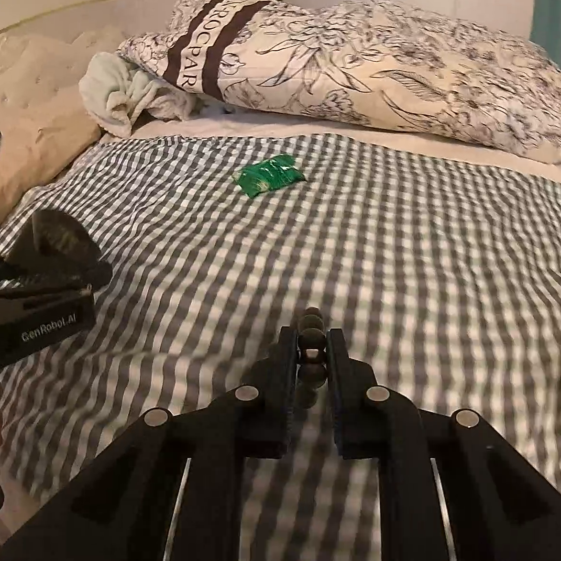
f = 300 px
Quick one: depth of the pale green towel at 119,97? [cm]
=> 48.7 cm.
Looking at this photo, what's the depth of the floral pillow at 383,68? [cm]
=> Its depth is about 39.6 cm.
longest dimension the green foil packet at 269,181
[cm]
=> It measures roughly 7.3 cm.
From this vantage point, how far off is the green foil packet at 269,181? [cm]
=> 34.2 cm.
